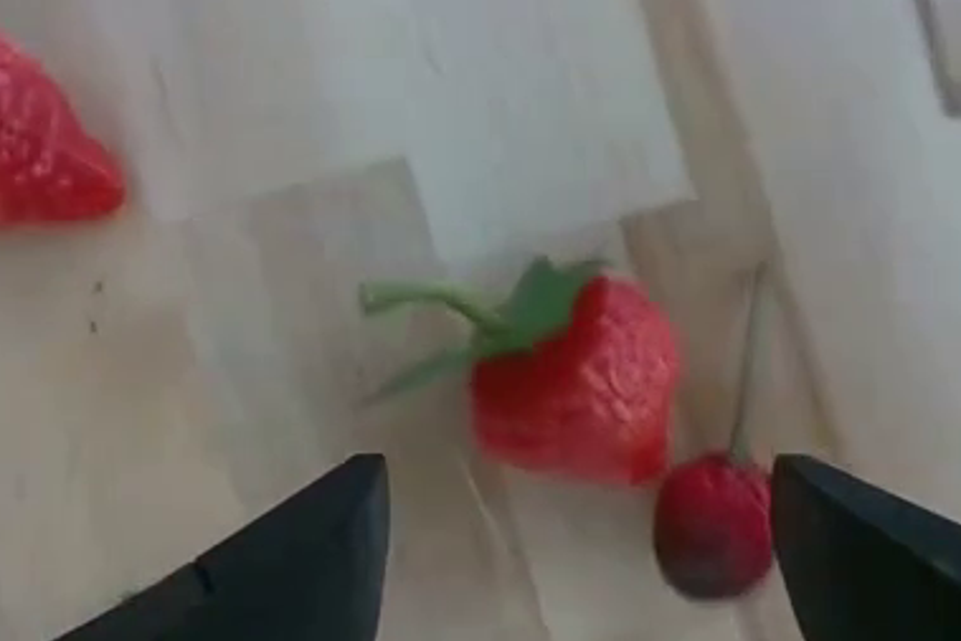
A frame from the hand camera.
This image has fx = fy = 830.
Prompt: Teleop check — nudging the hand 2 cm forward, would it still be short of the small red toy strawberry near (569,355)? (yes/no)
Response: no

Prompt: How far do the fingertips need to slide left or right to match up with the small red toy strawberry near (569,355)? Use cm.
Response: left: 0.4

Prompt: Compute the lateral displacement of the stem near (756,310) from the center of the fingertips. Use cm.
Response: right: 2.8

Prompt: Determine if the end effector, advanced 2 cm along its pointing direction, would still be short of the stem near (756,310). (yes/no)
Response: yes

